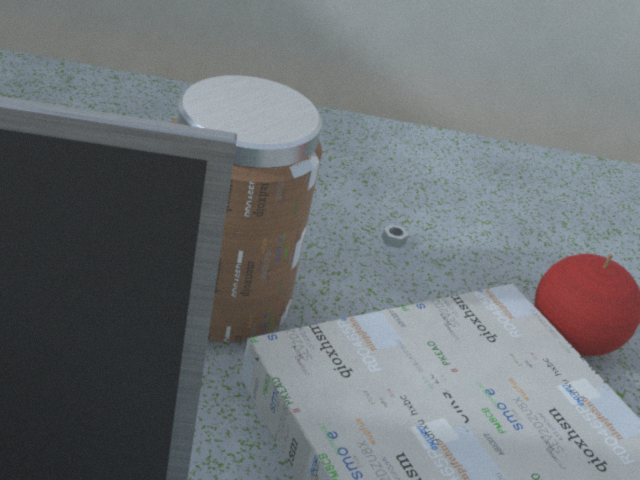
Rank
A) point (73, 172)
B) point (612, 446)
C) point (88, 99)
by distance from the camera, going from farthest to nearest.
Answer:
1. point (88, 99)
2. point (612, 446)
3. point (73, 172)

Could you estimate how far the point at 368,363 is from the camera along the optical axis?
50.5cm

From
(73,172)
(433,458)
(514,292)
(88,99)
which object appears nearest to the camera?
(73,172)

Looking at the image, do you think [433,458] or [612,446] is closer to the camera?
[433,458]

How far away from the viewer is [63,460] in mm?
378

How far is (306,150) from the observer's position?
48.1cm

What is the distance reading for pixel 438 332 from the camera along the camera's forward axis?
21.16 inches

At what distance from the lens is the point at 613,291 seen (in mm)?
559

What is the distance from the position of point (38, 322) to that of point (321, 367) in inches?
7.49

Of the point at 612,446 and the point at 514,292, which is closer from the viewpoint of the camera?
the point at 612,446

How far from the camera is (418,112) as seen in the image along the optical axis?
90.0cm

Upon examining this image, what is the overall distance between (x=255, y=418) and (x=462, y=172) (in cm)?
34.2

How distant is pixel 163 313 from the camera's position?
1.128ft

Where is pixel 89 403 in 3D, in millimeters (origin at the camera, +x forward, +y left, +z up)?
(364, 93, -66)

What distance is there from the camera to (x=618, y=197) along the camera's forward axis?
775mm

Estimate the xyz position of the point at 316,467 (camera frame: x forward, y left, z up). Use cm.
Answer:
(44.8, 0.2, -11.3)

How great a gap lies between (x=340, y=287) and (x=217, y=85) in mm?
172

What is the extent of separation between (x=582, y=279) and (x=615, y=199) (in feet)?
0.766

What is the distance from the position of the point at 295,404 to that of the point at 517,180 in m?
0.374

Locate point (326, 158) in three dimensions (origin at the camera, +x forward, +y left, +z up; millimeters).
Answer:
(740, -5, 67)

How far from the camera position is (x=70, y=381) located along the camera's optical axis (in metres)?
0.358

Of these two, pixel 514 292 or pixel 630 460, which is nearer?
pixel 630 460

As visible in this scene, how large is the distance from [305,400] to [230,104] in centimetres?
16.4
